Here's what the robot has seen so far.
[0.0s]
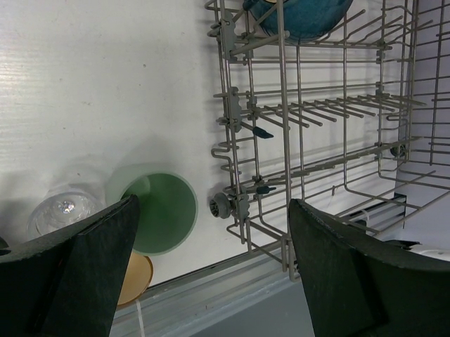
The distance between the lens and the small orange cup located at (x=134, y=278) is 297 millimetres.
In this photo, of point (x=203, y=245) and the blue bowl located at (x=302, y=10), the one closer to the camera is the blue bowl located at (x=302, y=10).
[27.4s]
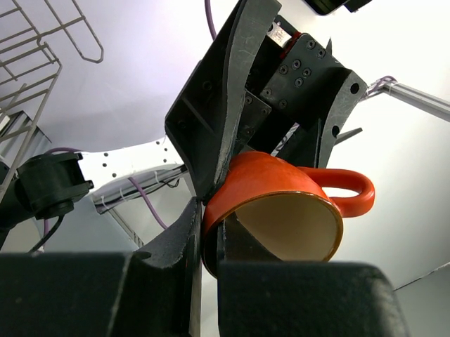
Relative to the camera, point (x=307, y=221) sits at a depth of 134 millimetres.
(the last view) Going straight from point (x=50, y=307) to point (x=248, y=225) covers 113 millimetres.
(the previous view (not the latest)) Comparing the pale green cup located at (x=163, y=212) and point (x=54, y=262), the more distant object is the pale green cup located at (x=163, y=212).
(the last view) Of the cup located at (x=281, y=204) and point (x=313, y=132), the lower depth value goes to the cup located at (x=281, y=204).
